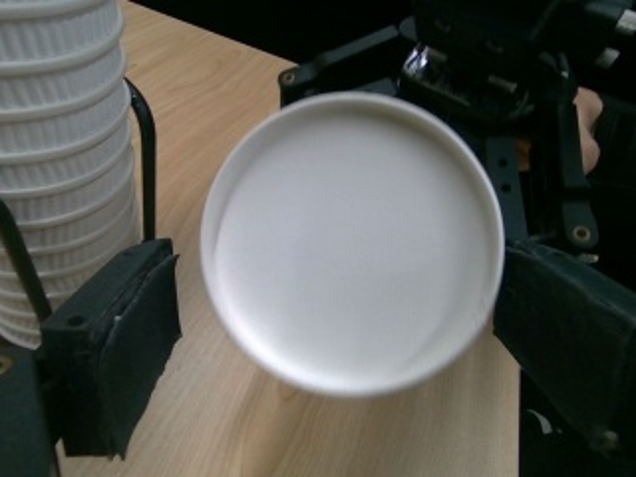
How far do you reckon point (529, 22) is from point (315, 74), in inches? approximately 3.1 inches
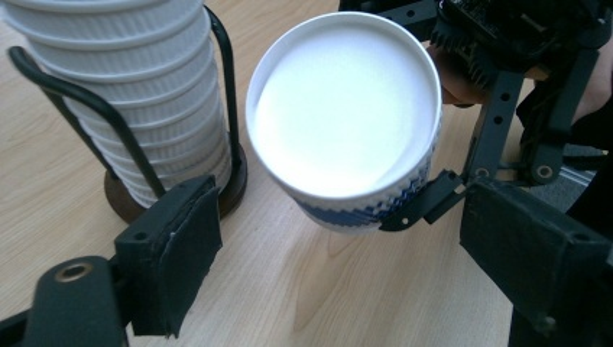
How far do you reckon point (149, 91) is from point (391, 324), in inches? approximately 7.9 inches
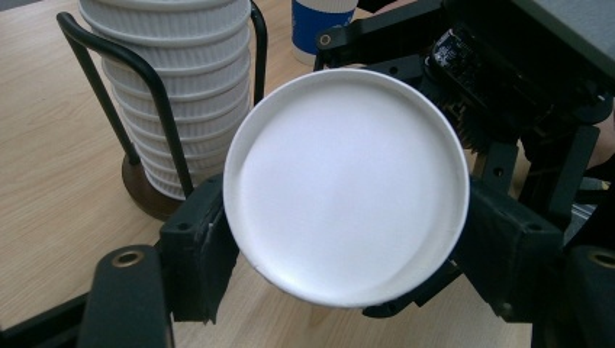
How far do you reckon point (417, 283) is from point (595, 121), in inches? approximately 3.6 inches
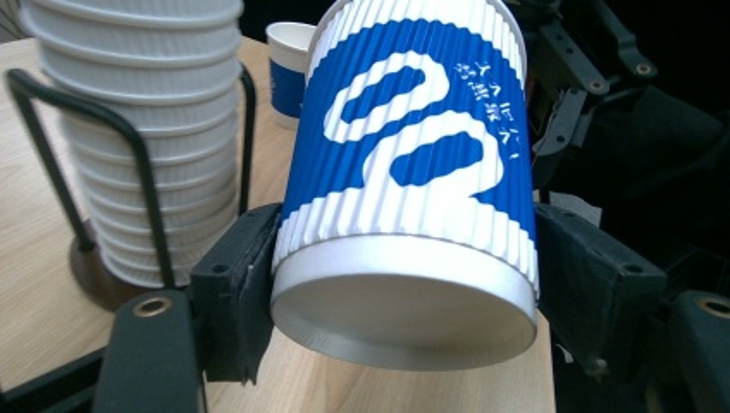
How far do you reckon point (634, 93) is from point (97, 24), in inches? approximately 8.1 inches
